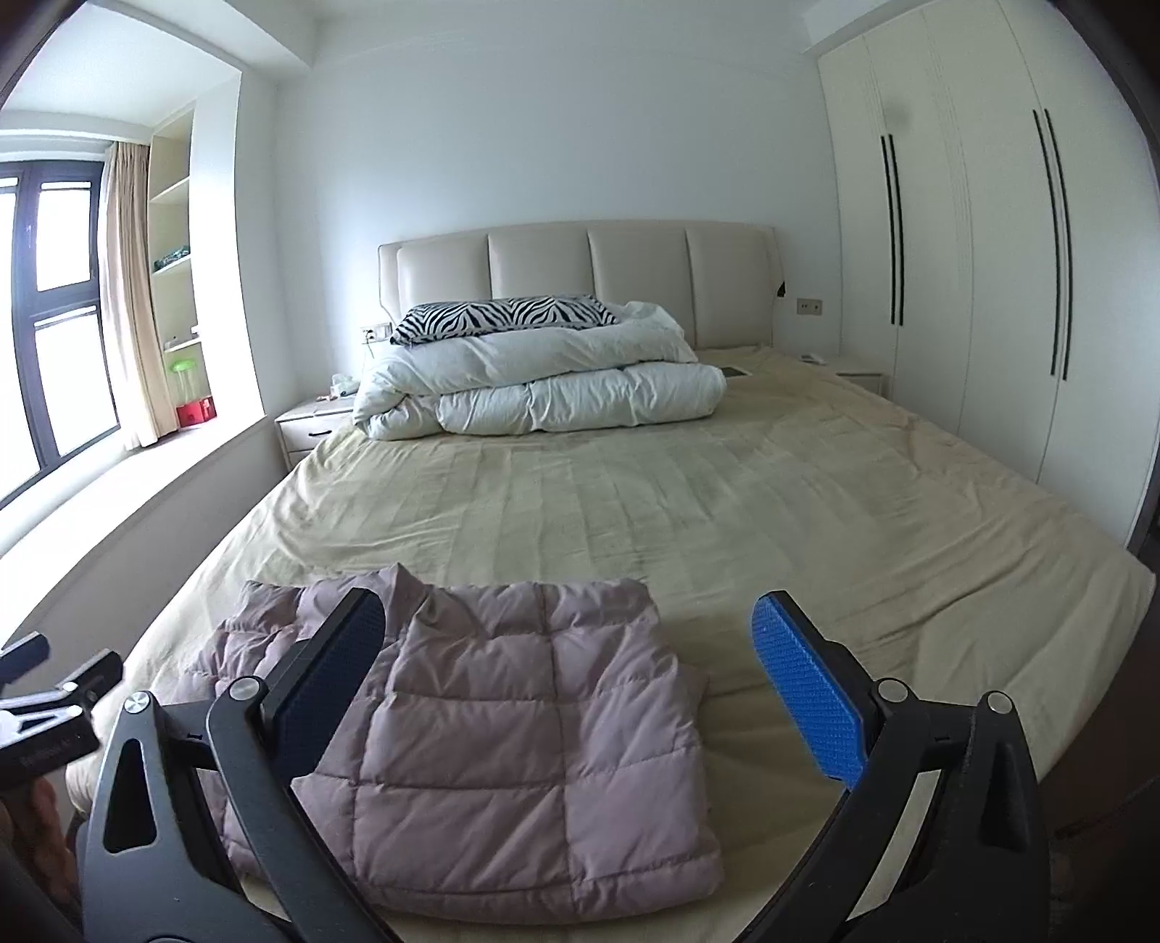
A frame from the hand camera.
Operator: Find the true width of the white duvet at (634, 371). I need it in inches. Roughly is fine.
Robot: 8 in.
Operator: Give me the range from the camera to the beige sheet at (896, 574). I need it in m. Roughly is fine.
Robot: 0.47 m.
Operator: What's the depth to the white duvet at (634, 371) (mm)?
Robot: 938 mm.
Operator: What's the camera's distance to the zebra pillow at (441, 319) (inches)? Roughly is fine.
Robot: 37 in.
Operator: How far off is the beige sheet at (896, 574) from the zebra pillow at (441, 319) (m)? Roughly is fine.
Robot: 0.98 m.
